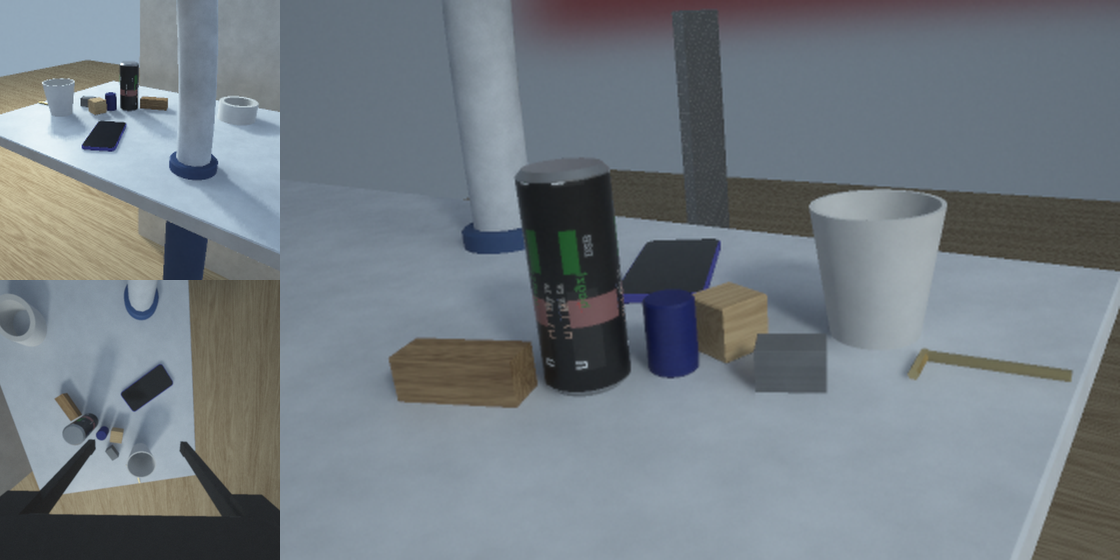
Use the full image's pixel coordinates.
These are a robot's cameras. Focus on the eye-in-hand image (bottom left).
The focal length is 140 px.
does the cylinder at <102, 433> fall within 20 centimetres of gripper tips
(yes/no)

no

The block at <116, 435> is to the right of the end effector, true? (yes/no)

no

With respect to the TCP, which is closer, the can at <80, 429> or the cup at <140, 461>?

The can is closer.

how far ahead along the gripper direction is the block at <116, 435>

About 26.4 centimetres along the axis.

